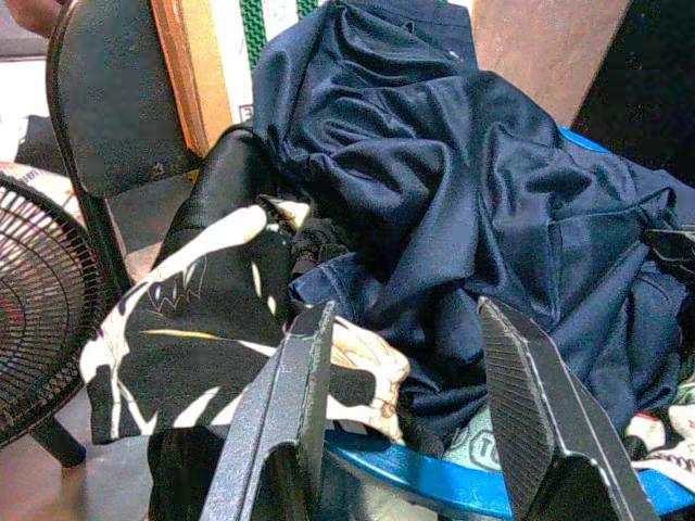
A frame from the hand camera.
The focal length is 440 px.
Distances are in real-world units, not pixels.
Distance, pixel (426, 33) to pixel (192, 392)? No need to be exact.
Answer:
30 centimeters
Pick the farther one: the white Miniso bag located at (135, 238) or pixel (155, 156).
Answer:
Not found
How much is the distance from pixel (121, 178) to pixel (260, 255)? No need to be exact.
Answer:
24 centimeters
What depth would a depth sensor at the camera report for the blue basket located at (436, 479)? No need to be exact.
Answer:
15 centimeters
